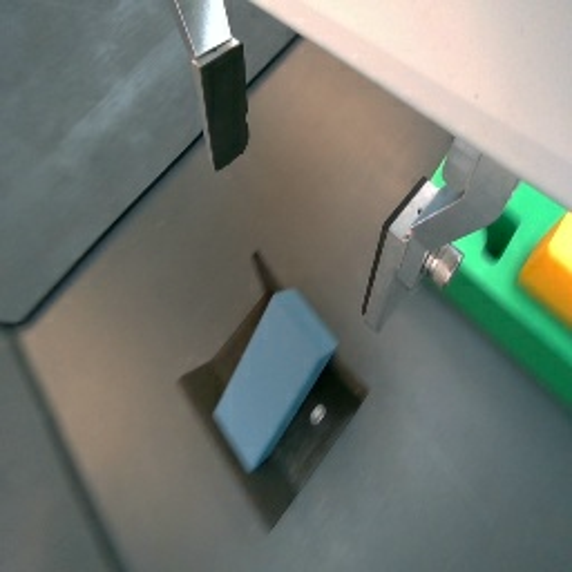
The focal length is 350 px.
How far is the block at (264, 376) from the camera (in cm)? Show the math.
Physical size ≈ 5.4 cm
Endpoints: (240, 361), (302, 400)
Size in pixels = √((302 - 240)² + (400 - 361)²) = 73 px
Distance from the camera = focal length × physical size / size in pixels = 350 × 5.4 / 73 = 25.9 cm
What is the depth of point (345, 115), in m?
0.399
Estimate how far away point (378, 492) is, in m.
0.292
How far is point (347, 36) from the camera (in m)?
0.080
